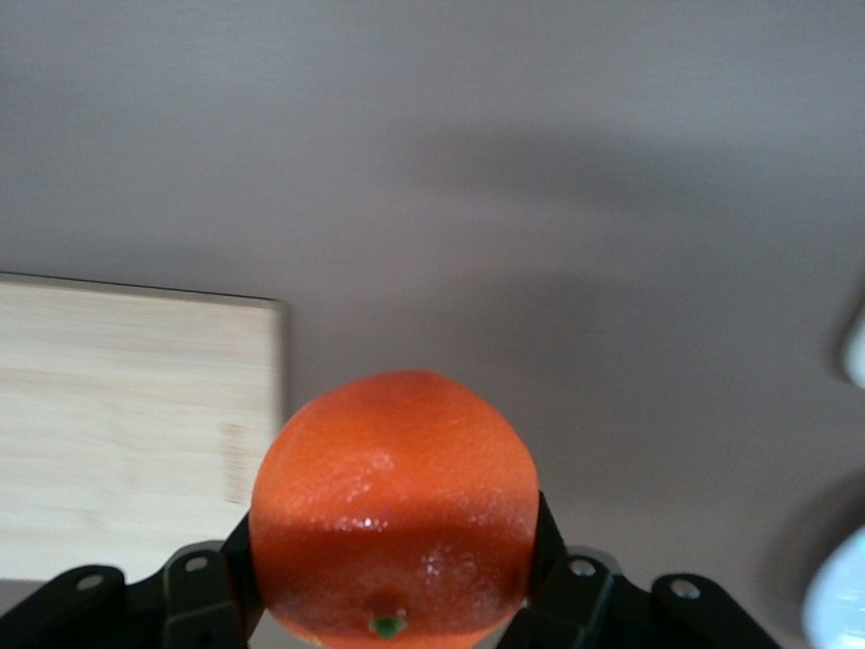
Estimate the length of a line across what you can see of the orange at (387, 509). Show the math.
Physical span ≈ 7.2 cm
Edge pixels: (250, 509), (537, 509)
Span in the image = 537 − 250 = 287 px
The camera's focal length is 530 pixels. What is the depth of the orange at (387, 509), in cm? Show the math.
Depth = focal length × physical span ÷ span in the image = 530 × 7.2 ÷ 287 = 13.3 cm
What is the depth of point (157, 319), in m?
0.308
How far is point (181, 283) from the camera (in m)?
0.314
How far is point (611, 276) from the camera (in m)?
0.328
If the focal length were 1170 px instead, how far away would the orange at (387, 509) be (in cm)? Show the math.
Depth = focal length × physical span ÷ span in the image = 1170 × 7.2 ÷ 287 = 29.4 cm
